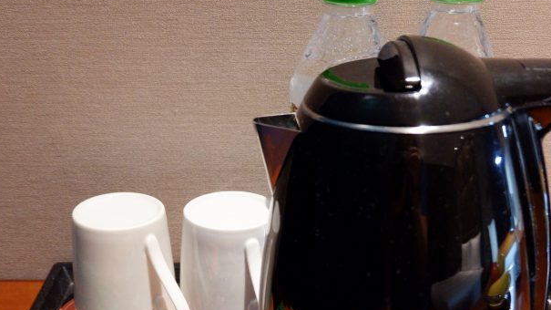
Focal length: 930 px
Query: As seen in the photo, which lies farther from the camera: the white ceramic mug @ 224,265 or the black electric kettle? Use a full sentence.
Result: Looking at the white ceramic mug @ 224,265 and the black electric kettle, the one further back is the white ceramic mug.
Query: Range to the kettle lid? Use a full sentence.
Result: The z-distance from the camera to the kettle lid is 0.414 meters.
Query: Could you estimate how far the spot at 147,287 is from the camera? Use a full sentence.
Result: Measured from the camera, the spot at 147,287 is 0.588 meters away.
Query: Can you tell how far the spot at 447,306 is from the camera? Use a full sentence.
Result: The photo places the spot at 447,306 at a depth of 0.434 meters.
Query: How far do you reckon the black electric kettle @ 431,261 is from the white ceramic mug @ 224,265? Use a full sentence.
Result: The white ceramic mug @ 224,265 lies at a distance from the black electric kettle @ 431,261 of about 0.171 meters.
Query: What's the distance to the spot at 77,144 from the camera position? Use a full sentence.
Result: The spot at 77,144 appears at a camera distance of 0.649 meters.
Query: i need the depth for the spot at 339,22
Tell me briefly.
Result: The spot at 339,22 is at a depth of 0.585 meters.
Query: In the actual world, the spot at 447,306 is how far from the kettle lid @ 406,86? Use a full sentence.
Result: The spot at 447,306 and the kettle lid @ 406,86 are 0.103 meters apart.
